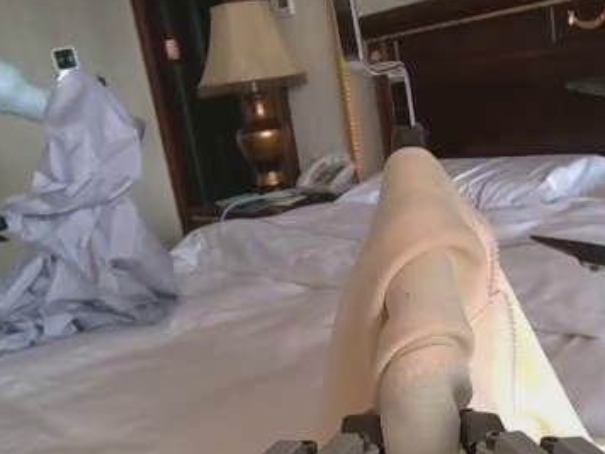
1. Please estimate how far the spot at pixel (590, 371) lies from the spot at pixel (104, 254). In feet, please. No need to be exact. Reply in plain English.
Straight line: 3 feet.
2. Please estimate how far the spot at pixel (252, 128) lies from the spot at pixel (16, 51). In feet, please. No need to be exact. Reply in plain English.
Straight line: 5 feet.
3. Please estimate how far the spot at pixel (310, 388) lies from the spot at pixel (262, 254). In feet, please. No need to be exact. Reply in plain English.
Straight line: 2 feet.
